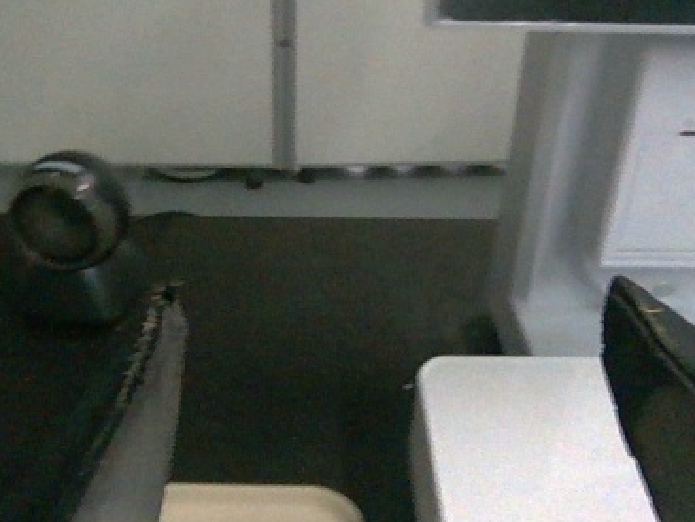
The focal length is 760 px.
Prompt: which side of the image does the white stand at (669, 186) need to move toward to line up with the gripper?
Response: Left

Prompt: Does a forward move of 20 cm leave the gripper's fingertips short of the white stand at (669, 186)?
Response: Yep

